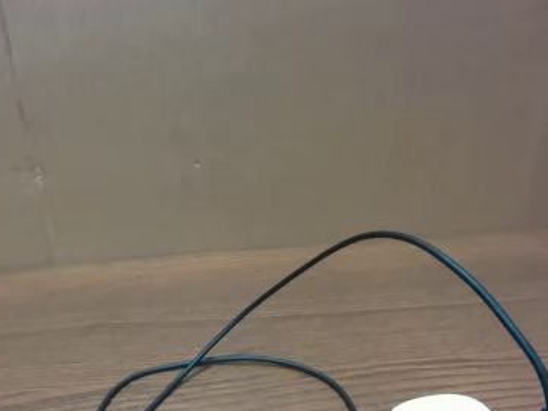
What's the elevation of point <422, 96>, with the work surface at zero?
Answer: 6.6 inches
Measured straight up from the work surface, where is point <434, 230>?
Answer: 0.0 inches
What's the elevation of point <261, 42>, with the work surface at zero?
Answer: 9.4 inches
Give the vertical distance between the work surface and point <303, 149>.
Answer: 4.7 inches
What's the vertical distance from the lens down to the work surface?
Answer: 10.0 inches
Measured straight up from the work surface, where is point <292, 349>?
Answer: 0.0 inches
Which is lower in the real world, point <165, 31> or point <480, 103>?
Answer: Point <480, 103>
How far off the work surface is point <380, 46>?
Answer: 8.8 inches
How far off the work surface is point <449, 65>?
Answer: 7.8 inches
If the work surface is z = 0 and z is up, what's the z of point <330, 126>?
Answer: 5.6 inches
